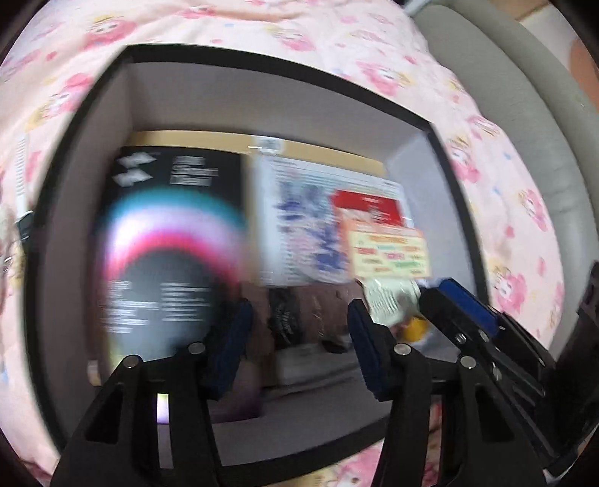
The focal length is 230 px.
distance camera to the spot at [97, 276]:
9 centimetres
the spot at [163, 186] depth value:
13 centimetres
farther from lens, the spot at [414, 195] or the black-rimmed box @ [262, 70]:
The spot at [414, 195]
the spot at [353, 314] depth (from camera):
11 centimetres
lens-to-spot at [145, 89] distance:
11 centimetres
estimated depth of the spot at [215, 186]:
14 centimetres
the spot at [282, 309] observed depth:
13 centimetres
